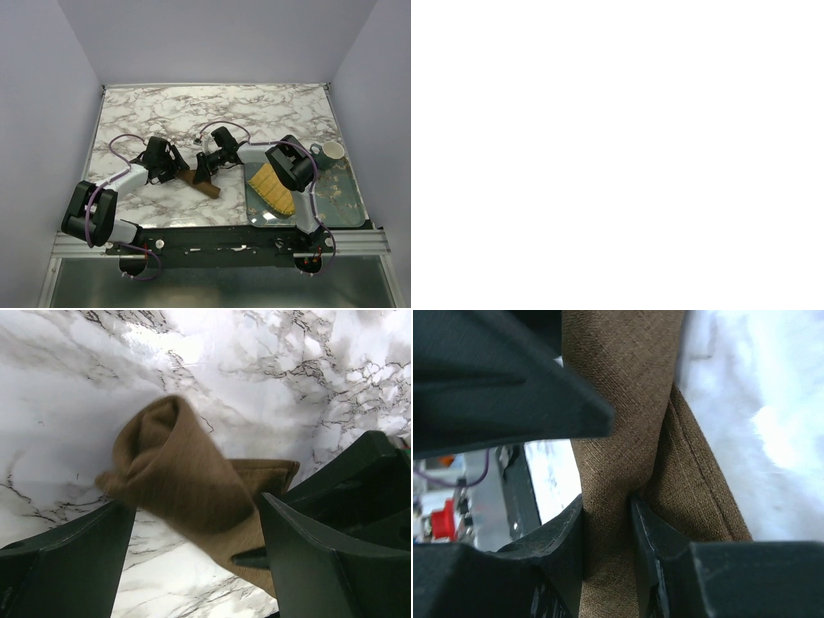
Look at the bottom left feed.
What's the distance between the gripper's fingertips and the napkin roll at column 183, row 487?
Around 0.7 inches to the napkin roll at column 183, row 487.
